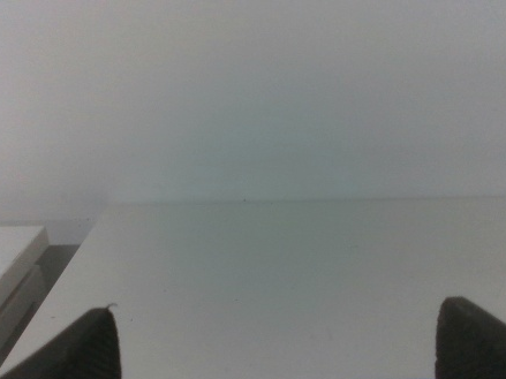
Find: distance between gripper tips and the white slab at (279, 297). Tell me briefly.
From the end effector fingertips to the white slab at (279, 297) it is 355 millimetres.
